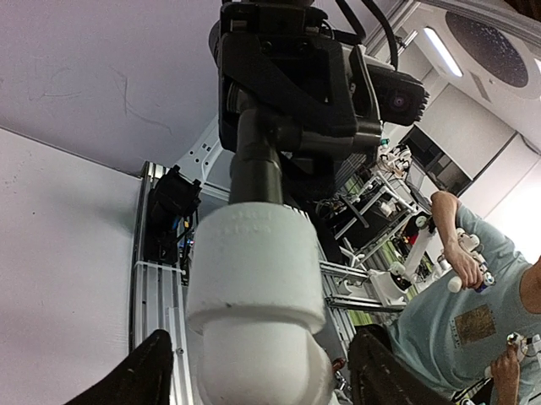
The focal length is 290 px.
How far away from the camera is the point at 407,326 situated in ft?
2.804

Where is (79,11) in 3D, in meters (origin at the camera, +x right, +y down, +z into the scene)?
(-0.365, -0.371, 0.408)

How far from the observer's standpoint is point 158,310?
454mm

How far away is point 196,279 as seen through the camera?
69 mm

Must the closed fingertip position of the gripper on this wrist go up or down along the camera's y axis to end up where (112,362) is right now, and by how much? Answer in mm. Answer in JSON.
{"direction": "down", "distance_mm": 198}

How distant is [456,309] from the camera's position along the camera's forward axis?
28.99 inches

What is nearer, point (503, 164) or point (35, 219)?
point (35, 219)

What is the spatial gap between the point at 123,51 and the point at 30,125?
30.1cm

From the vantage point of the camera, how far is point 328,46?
0.135 meters

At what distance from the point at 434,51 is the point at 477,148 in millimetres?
1752

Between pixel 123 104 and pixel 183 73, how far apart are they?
15.3 centimetres

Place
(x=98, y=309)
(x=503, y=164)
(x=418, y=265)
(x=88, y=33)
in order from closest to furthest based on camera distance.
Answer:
(x=98, y=309) < (x=88, y=33) < (x=418, y=265) < (x=503, y=164)

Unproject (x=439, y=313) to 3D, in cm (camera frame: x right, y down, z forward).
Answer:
(58.2, 38.2, 77.5)

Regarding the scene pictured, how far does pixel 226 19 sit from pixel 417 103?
0.135m

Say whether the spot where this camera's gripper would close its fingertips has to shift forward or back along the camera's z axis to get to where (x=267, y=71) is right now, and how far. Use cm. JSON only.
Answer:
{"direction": "forward", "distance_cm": 2.7}

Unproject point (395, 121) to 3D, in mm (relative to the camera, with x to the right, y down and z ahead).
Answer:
(93, -54, 185)

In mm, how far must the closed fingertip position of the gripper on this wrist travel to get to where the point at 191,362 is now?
412

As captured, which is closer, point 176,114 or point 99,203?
point 99,203

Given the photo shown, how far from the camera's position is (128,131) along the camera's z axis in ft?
2.031

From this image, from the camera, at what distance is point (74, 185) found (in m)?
0.531

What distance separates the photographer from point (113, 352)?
359mm

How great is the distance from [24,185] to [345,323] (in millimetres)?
850

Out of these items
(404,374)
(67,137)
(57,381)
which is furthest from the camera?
(67,137)

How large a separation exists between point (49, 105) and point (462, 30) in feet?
11.283

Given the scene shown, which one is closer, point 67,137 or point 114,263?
point 114,263

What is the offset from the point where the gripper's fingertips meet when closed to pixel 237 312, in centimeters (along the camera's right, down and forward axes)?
(-0.6, -2.6, -3.3)

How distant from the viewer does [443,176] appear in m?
4.434
